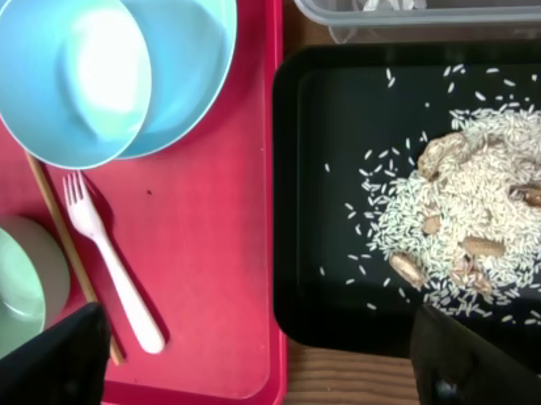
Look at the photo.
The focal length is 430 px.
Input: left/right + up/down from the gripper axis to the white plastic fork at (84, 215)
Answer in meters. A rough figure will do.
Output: Shift 0.14 meters to the left and 0.10 meters down.
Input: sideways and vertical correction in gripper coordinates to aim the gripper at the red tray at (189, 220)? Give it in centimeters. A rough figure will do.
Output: The alignment correction needed for the red tray at (189, 220) in the end effector's frame is 5 centimeters to the left and 10 centimeters down.
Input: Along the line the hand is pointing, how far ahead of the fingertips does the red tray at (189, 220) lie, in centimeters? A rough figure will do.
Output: 20 centimeters more.
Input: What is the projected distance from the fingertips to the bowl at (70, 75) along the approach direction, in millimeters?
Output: 241 millimeters forward.
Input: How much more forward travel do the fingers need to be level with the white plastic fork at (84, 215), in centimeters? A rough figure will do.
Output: Around 21 centimeters to go.
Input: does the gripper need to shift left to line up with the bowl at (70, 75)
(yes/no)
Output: Yes.
